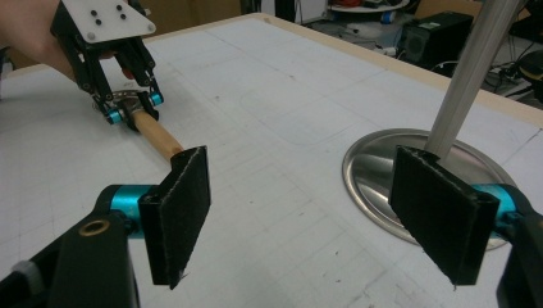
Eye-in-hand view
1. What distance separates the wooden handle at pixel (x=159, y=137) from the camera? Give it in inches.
11.4
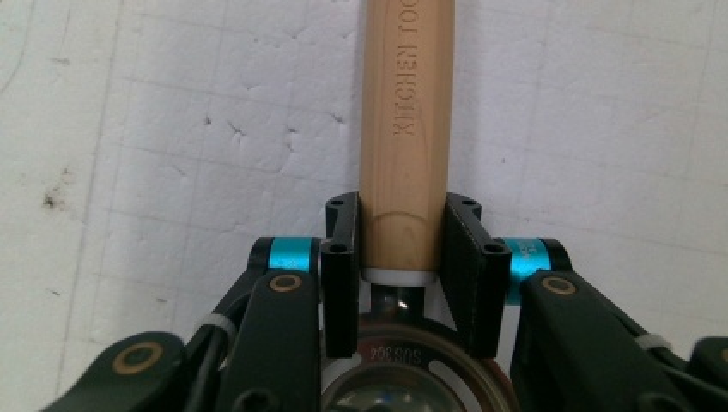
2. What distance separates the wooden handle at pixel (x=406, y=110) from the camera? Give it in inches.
3.2
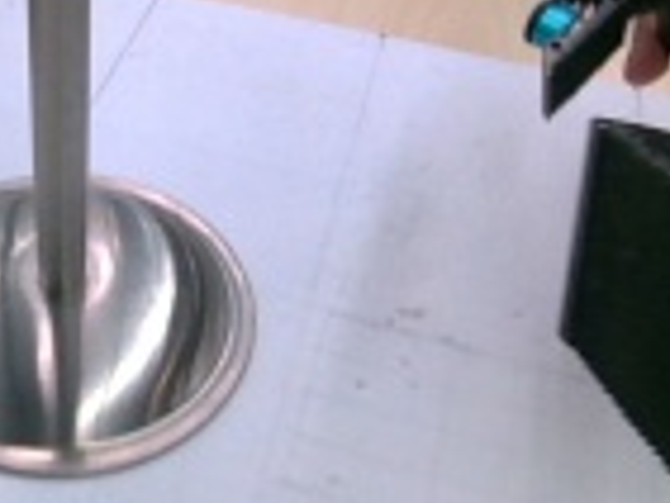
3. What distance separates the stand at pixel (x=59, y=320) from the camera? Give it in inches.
15.1
